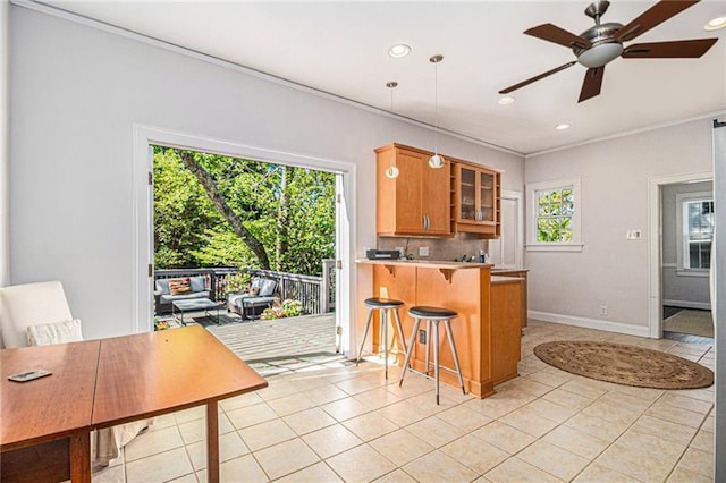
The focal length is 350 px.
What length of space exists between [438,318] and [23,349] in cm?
253

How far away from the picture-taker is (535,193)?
20.3ft

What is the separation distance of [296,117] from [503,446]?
328cm

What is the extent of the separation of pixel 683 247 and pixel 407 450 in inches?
314

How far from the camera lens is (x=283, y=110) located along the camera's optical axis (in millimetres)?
3457

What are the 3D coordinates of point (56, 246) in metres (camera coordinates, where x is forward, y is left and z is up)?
(2.41, 2.12, -0.04)

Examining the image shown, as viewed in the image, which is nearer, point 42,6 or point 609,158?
point 42,6

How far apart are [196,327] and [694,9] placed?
12.9 ft

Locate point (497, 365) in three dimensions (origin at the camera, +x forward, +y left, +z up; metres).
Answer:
(3.17, -1.22, -1.13)

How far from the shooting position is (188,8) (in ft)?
7.93

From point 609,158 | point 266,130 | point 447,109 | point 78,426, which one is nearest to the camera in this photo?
point 78,426

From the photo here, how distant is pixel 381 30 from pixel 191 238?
7493mm

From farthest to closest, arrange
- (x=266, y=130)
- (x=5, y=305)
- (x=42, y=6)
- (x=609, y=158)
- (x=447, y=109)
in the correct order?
(x=609, y=158), (x=447, y=109), (x=266, y=130), (x=42, y=6), (x=5, y=305)

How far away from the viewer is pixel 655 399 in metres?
2.88

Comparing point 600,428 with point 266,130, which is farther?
point 266,130

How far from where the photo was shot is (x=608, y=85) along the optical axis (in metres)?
3.61

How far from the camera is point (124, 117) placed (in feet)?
8.71

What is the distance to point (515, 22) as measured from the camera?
8.34 ft

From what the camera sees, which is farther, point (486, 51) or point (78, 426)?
point (486, 51)

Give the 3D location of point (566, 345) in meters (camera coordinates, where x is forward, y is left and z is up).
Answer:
(4.40, -2.57, -1.31)

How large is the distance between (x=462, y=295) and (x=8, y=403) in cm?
284

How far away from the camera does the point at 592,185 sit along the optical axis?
17.7ft

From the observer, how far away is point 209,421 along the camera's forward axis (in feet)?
4.41
